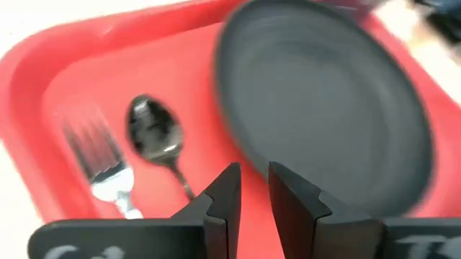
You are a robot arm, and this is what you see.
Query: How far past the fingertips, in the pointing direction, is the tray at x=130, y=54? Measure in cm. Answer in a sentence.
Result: The axial distance from the jaws to the tray is 11.1cm.
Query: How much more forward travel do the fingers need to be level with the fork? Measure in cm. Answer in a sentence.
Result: The fork lies ahead of the gripper tips, along the gripper axis, by 4.4cm.
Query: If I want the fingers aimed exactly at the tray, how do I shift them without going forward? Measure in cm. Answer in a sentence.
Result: The sideways and vertical offset from the gripper's axis to the tray is 9.7cm left and 5.0cm up.
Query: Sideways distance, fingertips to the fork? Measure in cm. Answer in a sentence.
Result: The lateral offset of the fork from the gripper fingertips is 9.8cm left.
